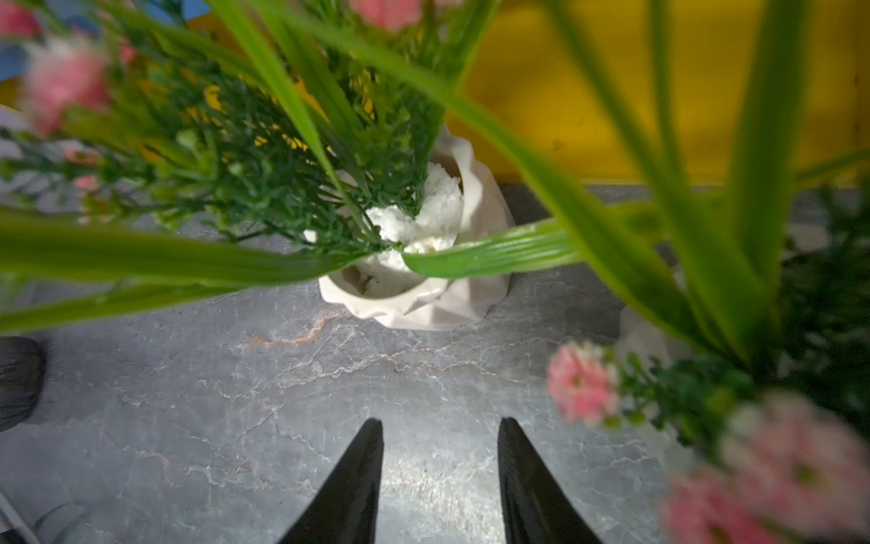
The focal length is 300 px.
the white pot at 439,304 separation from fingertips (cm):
4.7
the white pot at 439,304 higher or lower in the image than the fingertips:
higher
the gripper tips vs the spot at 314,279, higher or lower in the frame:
lower
